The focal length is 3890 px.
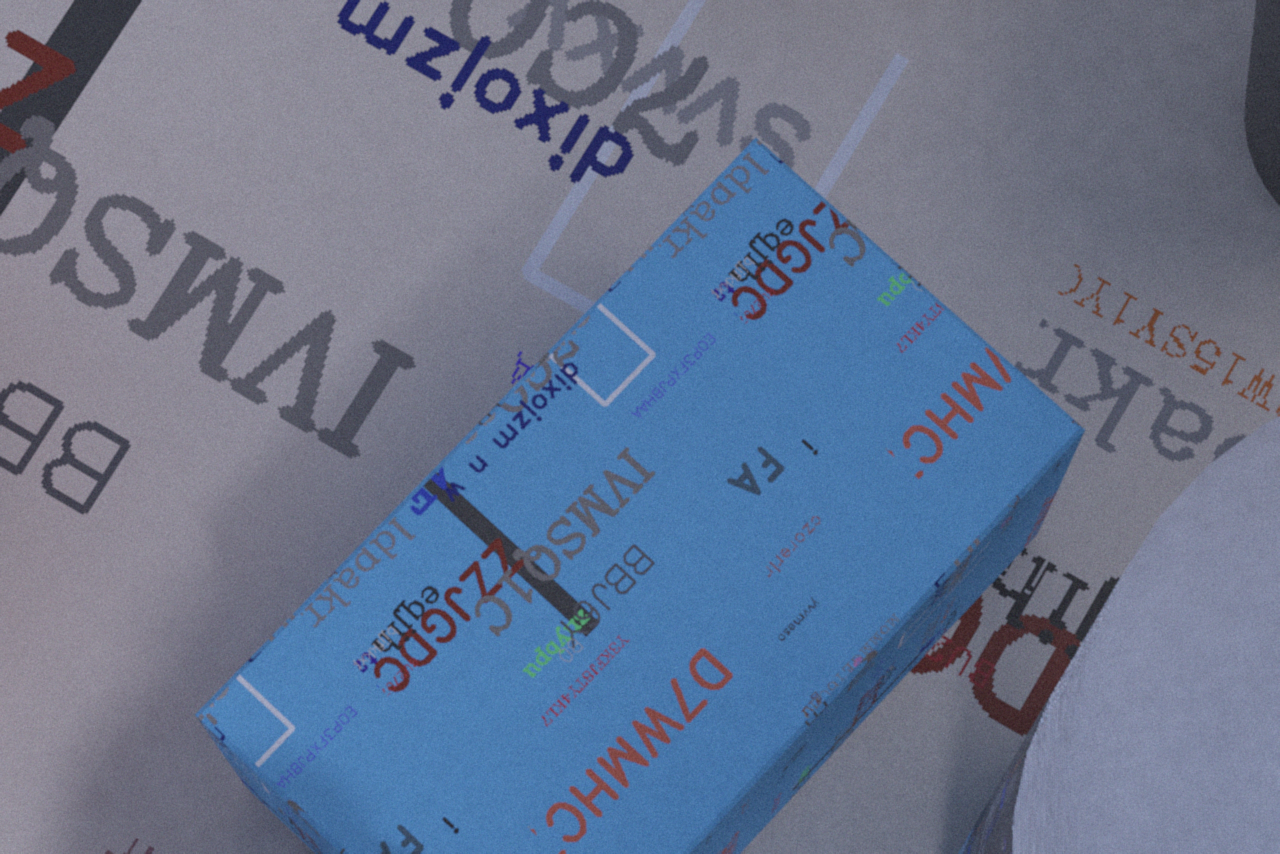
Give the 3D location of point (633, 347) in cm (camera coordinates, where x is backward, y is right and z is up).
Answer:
(-58.0, -0.1, 1.2)

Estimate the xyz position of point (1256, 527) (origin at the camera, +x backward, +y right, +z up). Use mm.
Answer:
(-396, 63, -10)

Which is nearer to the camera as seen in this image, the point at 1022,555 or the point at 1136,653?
the point at 1136,653

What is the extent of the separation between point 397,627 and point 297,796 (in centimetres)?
2.9

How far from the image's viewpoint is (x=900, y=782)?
0.641m

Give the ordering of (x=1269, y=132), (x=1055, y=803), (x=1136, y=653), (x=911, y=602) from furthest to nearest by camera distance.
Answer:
1. (x=1269, y=132)
2. (x=911, y=602)
3. (x=1055, y=803)
4. (x=1136, y=653)

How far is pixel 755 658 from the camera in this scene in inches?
22.39

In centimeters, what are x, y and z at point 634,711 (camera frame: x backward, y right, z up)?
(-56.7, -0.1, -4.1)

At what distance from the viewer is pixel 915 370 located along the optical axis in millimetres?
579

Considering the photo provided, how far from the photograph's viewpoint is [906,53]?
671 millimetres

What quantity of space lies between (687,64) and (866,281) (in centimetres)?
10.1

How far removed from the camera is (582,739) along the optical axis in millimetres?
566

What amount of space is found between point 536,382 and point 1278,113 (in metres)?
0.132

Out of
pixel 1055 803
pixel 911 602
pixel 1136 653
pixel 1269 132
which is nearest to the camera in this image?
pixel 1136 653

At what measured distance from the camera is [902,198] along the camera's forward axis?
66.5 cm

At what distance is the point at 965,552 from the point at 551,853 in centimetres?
7.5

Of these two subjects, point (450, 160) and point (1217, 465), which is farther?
point (450, 160)

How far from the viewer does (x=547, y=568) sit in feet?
1.877

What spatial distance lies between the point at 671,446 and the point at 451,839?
67mm

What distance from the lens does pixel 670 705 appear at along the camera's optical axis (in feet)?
1.861

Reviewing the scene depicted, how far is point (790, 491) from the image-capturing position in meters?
0.575

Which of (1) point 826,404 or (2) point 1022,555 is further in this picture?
(2) point 1022,555

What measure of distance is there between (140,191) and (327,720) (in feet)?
0.443
